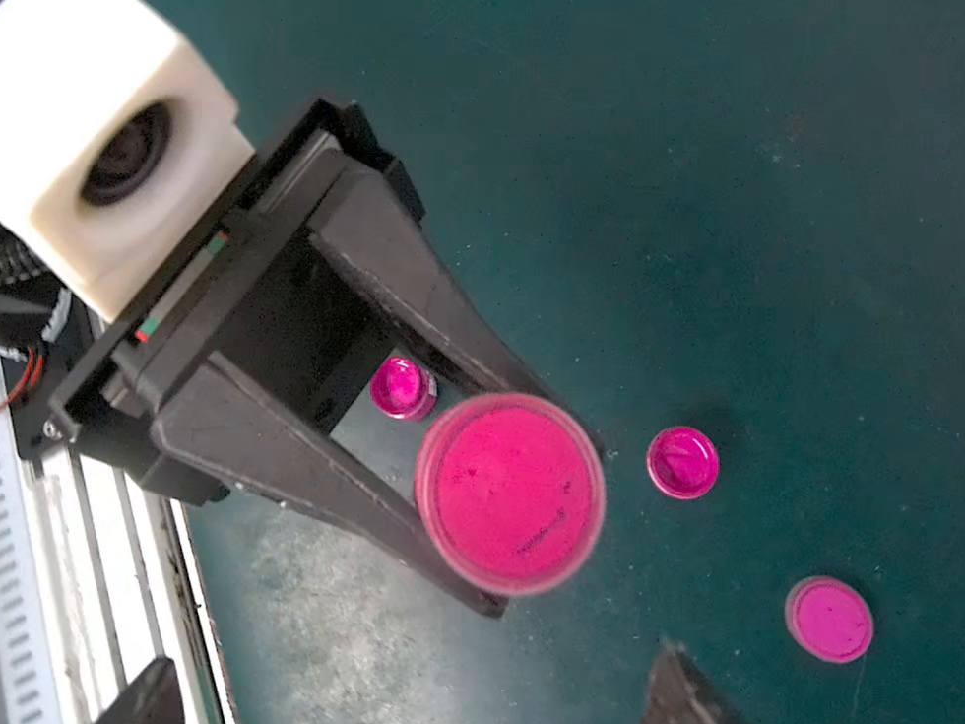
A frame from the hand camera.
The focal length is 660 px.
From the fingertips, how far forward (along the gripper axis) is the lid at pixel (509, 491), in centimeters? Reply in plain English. The approach depth from the fingertips to the lid at pixel (509, 491) is about 2.9 cm.
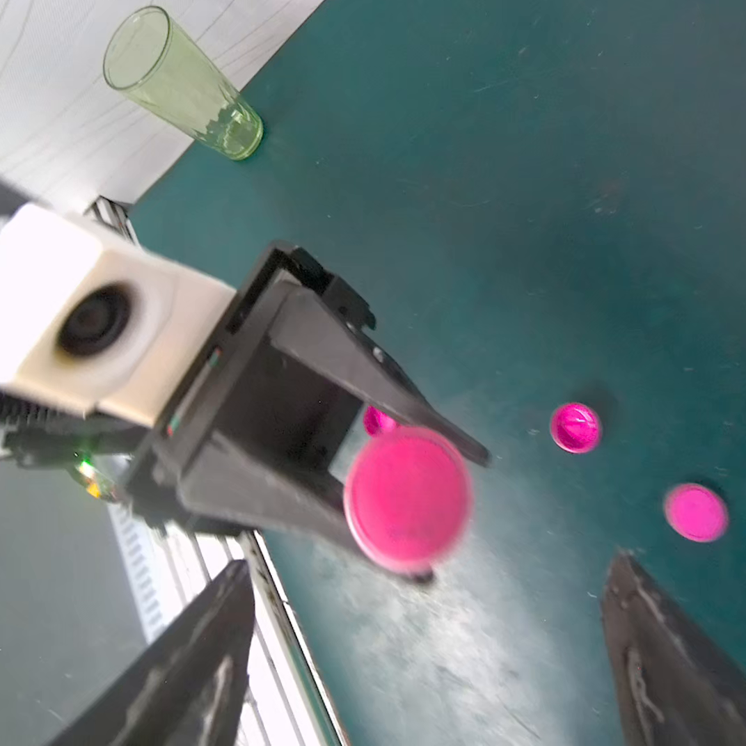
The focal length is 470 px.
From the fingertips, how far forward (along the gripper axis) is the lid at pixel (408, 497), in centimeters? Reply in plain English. The approach depth from the fingertips to the lid at pixel (408, 497) is about 2.3 cm.
